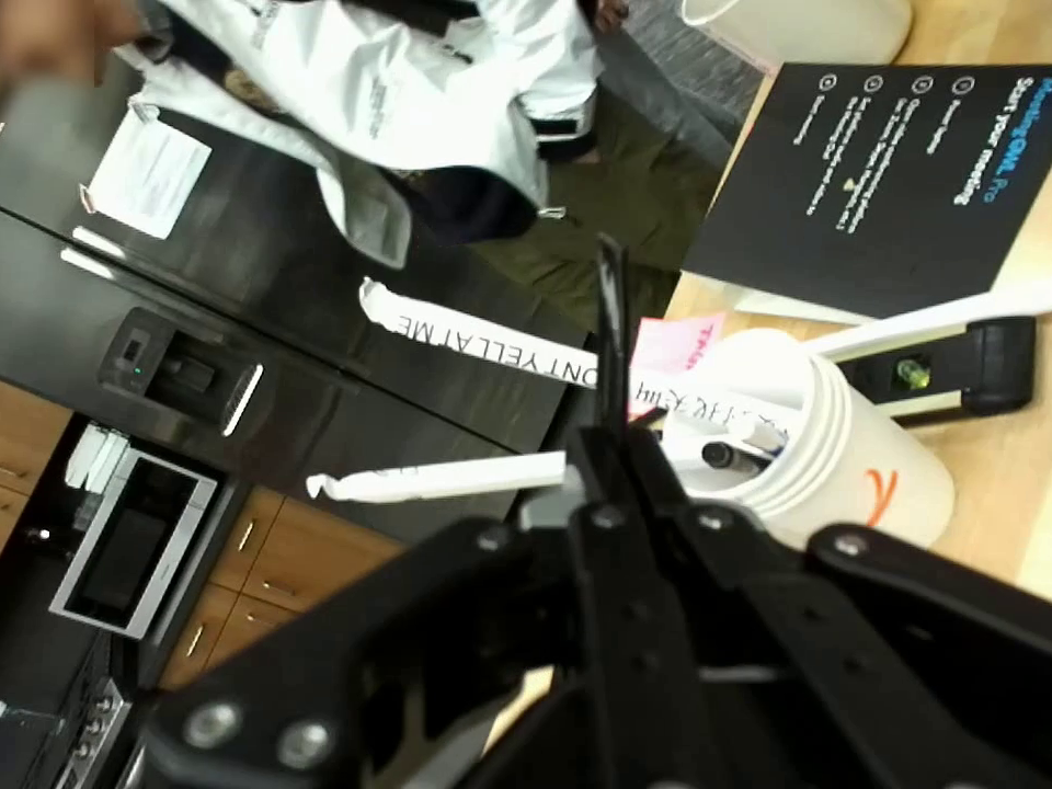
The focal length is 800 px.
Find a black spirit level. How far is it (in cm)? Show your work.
Location: (948, 368)
Endpoints: (937, 340), (952, 420)
Size in pixels = sqrt((952 - 937)**2 + (420 - 340)**2) = 81 px
Real size ~ 4.1 cm
Depth = focal length * real size / size in pixels = 800 * 4.1 / 81 = 40.5 cm
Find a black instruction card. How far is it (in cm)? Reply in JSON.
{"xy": [899, 163], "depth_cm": 46.3}
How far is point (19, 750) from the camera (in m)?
2.673
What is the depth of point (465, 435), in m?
2.523
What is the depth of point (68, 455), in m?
2.576
